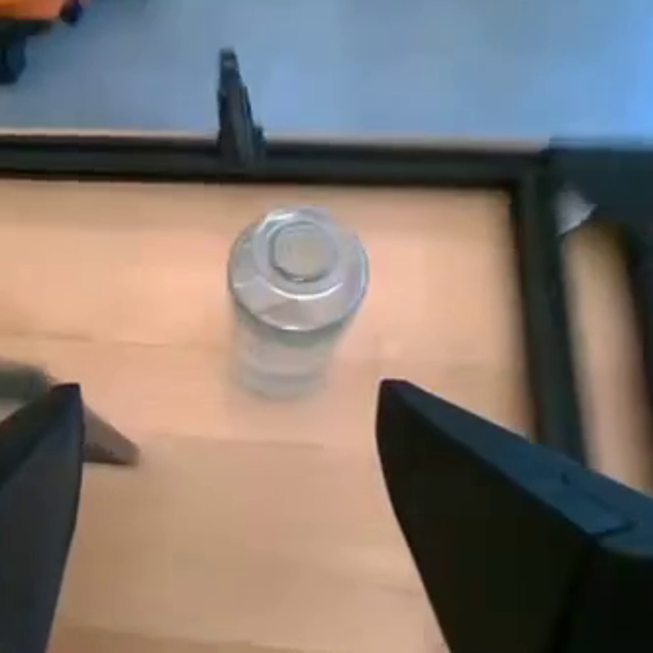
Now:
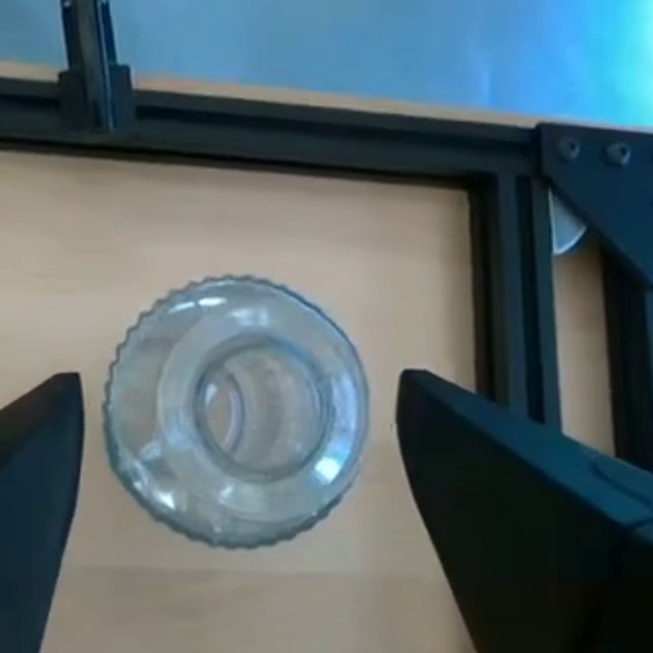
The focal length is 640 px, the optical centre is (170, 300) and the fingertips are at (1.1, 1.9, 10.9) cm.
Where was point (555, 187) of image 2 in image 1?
[565, 184]
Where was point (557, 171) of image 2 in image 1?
[566, 171]
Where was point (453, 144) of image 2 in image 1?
[489, 159]
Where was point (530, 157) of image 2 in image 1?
[546, 164]
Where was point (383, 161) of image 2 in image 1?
[440, 174]
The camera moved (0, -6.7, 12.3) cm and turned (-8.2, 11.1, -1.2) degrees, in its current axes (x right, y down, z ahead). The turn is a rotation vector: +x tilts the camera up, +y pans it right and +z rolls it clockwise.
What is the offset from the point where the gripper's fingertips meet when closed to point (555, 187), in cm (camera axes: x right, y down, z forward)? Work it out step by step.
Same point in image 1: (565, 184)
Lens distortion: small
Without the rotation = (565, 184) rotated by (8.2, -11.1, 1.2) degrees = (423, 108)
Parallax in x = 423 − 555 = -132 px
Pixels from centre = 423 − 170 = 253 px
Depth = (focal length × move right − pixels from centre × move ahead) / parallax = (640 × 0 − 253 × 12.3) / (-132) = (0 − 3111.9) / (-132) = -3111.9 / (-132) = 23.6 cm
Right of the camera ≈ 14.4 cm
Down from the camera ≈ -4.2 cm
From the fingertips = (right, down, depth) − fingertips = (14.4, -4.2, 23.6) − (1.1, 1.9, 10.9) = (13.3, -6.1, 12.7) cm
Between the fingers? no
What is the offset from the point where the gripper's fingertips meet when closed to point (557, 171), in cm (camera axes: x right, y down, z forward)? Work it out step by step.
Same point in image 1: (566, 171)
Lens distortion: small
Without the rotation = (566, 171) rotated by (8.2, -11.1, 1.2) degrees = (425, 96)
Parallax in x = 425 − 557 = -132 px
Pixels from centre = 425 − 170 = 255 px
Depth = (focal length × move right − pixels from centre × move ahead) / parallax = (640 × 0 − 255 × 12.3) / (-132) = (0 − 3136.5) / (-132) = -3136.5 / (-132) = 23.8 cm
Right of the camera ≈ 14.6 cm
Down from the camera ≈ -4.8 cm
From the fingertips = (right, down, depth) − fingertips = (14.6, -4.8, 23.8) − (1.1, 1.9, 10.9) = (13.5, -6.7, 12.9) cm
Between the fingers? no
